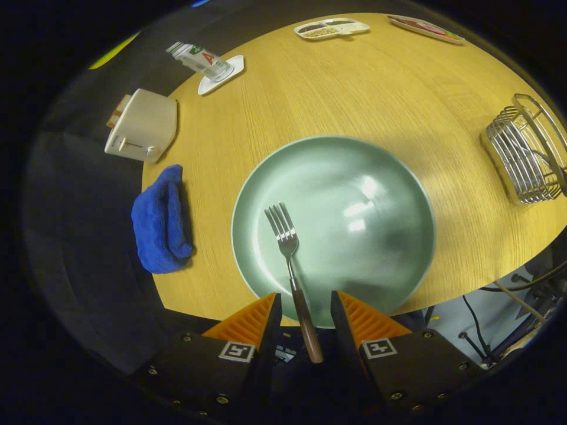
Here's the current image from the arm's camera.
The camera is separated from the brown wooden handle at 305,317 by 0.14 m.
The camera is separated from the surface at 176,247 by 0.27 m.
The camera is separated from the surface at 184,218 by 0.32 m.
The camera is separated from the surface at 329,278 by 0.18 m.
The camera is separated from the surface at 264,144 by 0.25 m.
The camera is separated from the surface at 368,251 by 0.17 m.
